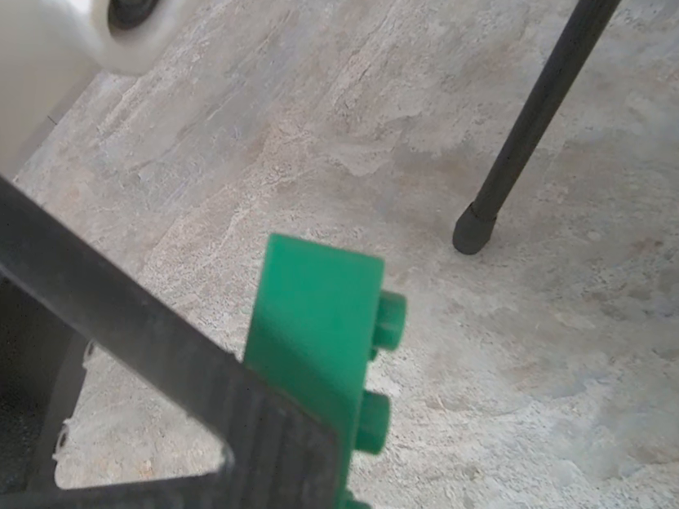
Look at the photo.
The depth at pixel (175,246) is 39.1 cm.
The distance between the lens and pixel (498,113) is 35.2 cm.
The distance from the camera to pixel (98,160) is 46.1 cm.
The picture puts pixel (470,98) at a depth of 36.3 cm.
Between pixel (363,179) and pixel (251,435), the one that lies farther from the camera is pixel (363,179).
